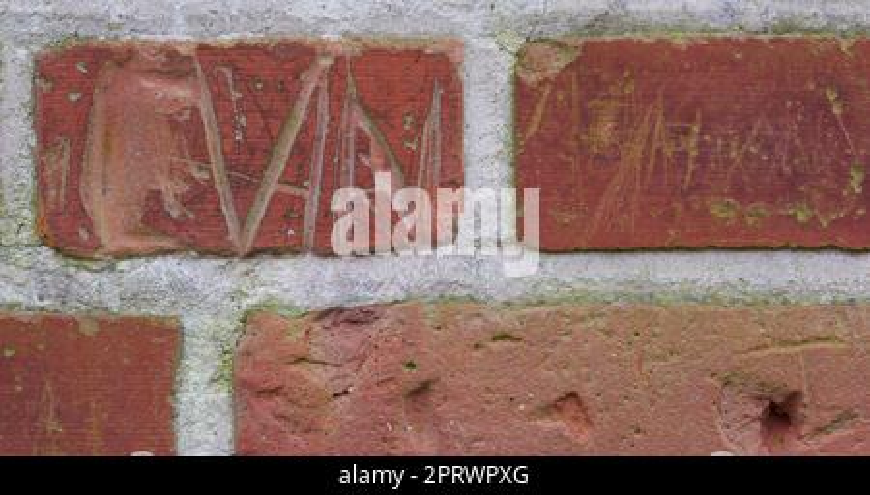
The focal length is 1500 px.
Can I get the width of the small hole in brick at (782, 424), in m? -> 0.010 m
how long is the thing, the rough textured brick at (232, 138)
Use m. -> 0.108 m
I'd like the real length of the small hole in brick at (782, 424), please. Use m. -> 0.017 m
